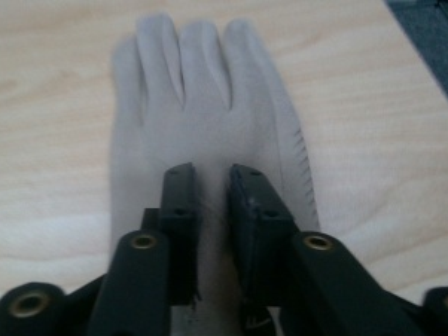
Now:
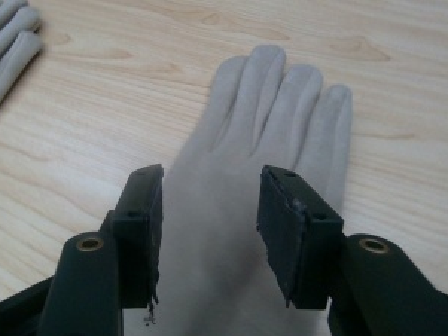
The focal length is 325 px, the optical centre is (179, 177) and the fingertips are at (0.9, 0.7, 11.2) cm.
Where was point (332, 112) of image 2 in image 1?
[241, 41]
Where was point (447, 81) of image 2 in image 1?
out of view
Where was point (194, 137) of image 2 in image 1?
[118, 123]
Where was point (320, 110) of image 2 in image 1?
[229, 44]
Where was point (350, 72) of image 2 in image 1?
[235, 5]
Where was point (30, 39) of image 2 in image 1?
out of view
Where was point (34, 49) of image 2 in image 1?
out of view
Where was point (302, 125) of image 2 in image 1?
[219, 63]
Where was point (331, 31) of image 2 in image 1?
out of view
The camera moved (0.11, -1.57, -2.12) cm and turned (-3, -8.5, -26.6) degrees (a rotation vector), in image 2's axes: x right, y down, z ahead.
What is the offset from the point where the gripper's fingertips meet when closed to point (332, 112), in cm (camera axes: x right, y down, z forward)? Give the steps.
Same point in image 1: (241, 41)
Lens distortion: small
With the camera's turn undone = (241, 41) rotated by (3, 8.5, 26.6) degrees = (357, 70)
Parallax in y = 70 − 112 = -42 px
Pixels from centre = 70 − 177 = -107 px
Depth = (focal length × move down − pixels from centre × move ahead) ÷ parallax = (325 × (-1.57) − (-107) × (-2.12)) ÷ (-42) = (-510.25 − 226.84) ÷ (-42) = -737.09 ÷ (-42) = 17.5 cm
Right of the camera = (x − centre x) × depth ÷ focal length = (332 − 179) × 17.5 ÷ 325 = 8.2 cm
Down from the camera = (y − centre y) × depth ÷ focal length = (112 − 177) × 17.5 ÷ 325 = -3.5 cm
From the fingertips = (right, down, depth) − fingertips = (8.2, -3.5, 17.5) − (0.9, 0.7, 11.2) = (7.3, -4.2, 6.3) cm
Between the fingers? no
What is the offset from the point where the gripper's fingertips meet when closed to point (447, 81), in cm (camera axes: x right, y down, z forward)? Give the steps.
Same point in image 1: out of view, so can't triangulate
Depth ≈ 20.2 cm
Right of the camera ≈ 16.8 cm
Down from the camera ≈ -6.1 cm
From the fingertips = (right, down, depth) − fingertips = (16.8, -6.1, 20.2) − (0.9, 0.7, 11.2) = (15.9, -6.8, 9.0) cm
Between the fingers? no
